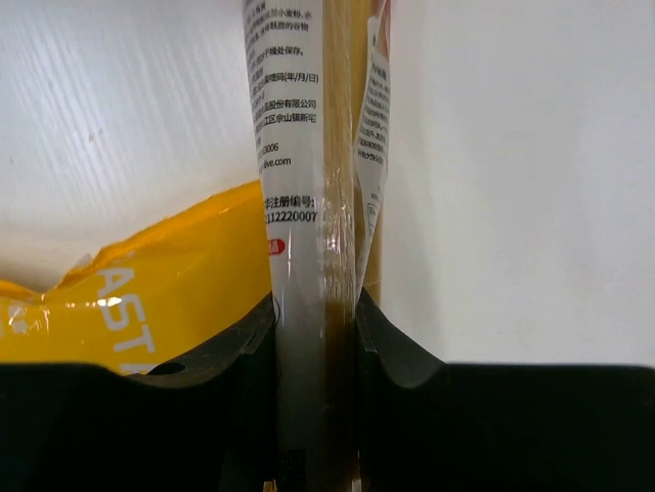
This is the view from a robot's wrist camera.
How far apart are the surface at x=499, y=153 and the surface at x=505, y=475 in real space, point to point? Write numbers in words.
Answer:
twenty-one centimetres
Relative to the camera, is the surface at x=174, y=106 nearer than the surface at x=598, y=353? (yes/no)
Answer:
yes
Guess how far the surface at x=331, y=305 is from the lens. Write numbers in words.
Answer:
eleven centimetres
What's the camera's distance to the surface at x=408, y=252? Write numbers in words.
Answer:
twenty-three centimetres
